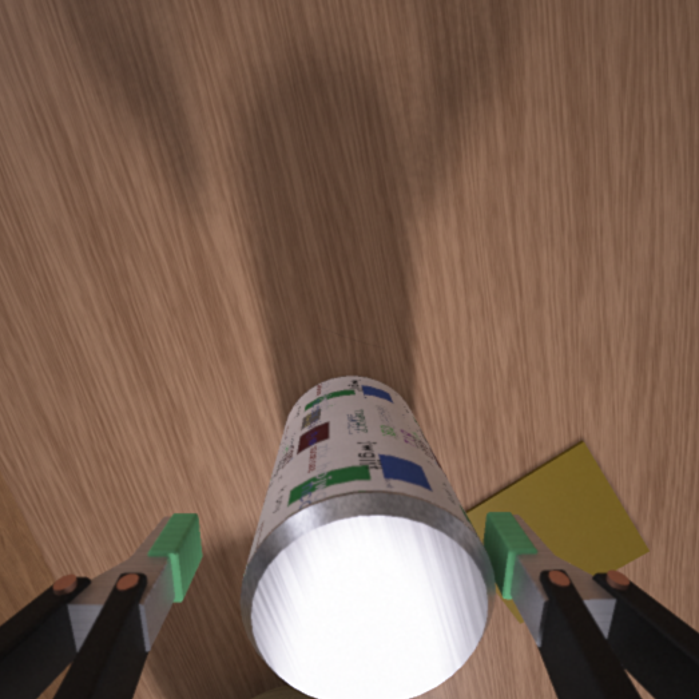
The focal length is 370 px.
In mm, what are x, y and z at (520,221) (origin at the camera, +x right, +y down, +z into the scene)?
(86, -64, 186)

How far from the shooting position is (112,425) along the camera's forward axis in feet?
0.656

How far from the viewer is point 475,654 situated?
251mm

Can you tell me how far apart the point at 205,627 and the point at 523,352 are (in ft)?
0.862

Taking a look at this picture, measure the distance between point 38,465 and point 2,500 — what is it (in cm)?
148.4

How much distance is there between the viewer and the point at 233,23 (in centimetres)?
16.0

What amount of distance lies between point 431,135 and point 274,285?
104mm

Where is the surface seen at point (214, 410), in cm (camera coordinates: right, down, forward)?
(-7.5, 3.4, 20.1)

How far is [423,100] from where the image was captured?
6.72 inches

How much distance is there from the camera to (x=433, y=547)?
9.7 centimetres

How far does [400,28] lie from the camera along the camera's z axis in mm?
164

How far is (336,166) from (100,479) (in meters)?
0.214

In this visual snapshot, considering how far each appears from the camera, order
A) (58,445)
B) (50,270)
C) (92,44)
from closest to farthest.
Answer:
(92,44)
(50,270)
(58,445)

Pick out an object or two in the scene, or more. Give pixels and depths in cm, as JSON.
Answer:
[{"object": "can", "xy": [362, 553], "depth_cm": 9.6}, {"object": "tile", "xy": [568, 513], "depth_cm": 22.6}]

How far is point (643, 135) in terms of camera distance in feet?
0.588

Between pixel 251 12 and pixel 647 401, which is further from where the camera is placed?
pixel 647 401

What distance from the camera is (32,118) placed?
0.537ft

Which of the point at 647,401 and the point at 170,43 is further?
the point at 647,401
